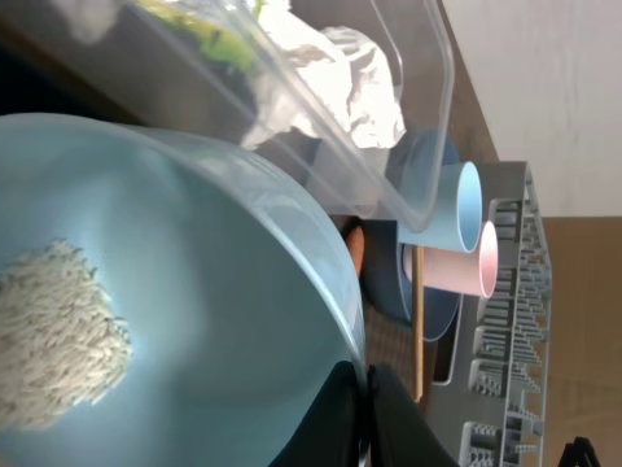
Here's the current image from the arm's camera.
If the pink cup were moved slightly leftward in the frame, would it get farther from the rice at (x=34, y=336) in the image?
Answer:
No
If the two objects were slid sideways until they lined up along the camera's line of sight, which would be blocked from view, the pink cup or the rice?
Answer:
The pink cup
Pulling a string tight with the rice as the anchor and the pink cup as the far end, which way does it stretch in the image, left or right?
Answer:
Right
If the two were slid sideways, each keeping its distance from the camera, until they overlapped in the picture, which of the pink cup or the rice would be on top?
Answer:
The rice
